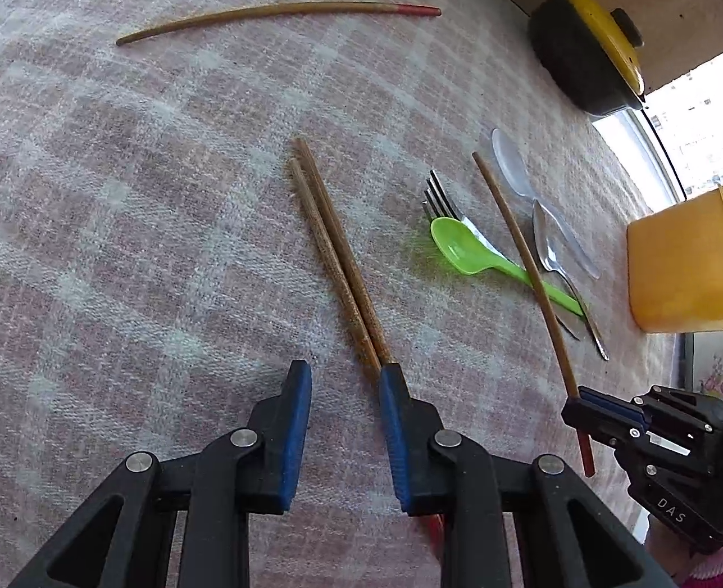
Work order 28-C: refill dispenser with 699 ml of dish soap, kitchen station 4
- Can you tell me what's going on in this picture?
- Black gripper jaws reach over a cloth-covered table with chopsticks, spoons and a fork on it, while another gripper holds a chopstick at the right.
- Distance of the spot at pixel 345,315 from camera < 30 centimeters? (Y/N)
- Y
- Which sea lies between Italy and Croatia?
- The Adriatic Sea
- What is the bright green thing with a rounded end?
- It is a green spoon.
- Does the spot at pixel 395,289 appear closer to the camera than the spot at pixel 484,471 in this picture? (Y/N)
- N
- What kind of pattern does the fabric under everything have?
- A plaid check
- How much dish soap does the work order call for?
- The work order calls for 699 ml of dish soap.
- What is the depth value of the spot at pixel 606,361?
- I'd say 24.0 centimeters.
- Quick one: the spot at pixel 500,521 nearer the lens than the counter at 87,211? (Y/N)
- Y
